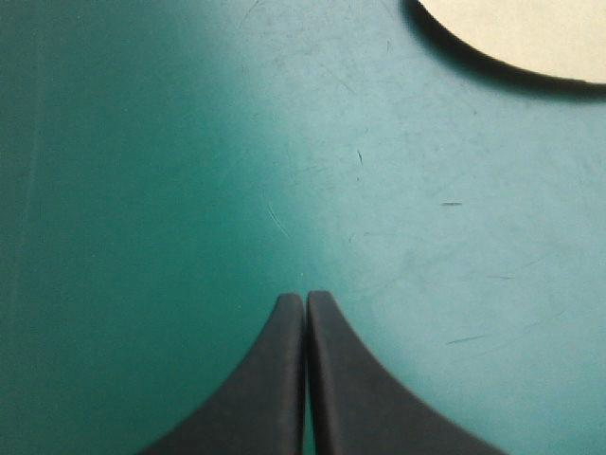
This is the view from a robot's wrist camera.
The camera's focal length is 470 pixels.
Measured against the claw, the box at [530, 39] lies right.
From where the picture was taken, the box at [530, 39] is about 9.7 inches away.
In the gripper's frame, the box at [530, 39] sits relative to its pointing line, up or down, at 2.6 inches up.
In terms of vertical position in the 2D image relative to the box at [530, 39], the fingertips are further down.
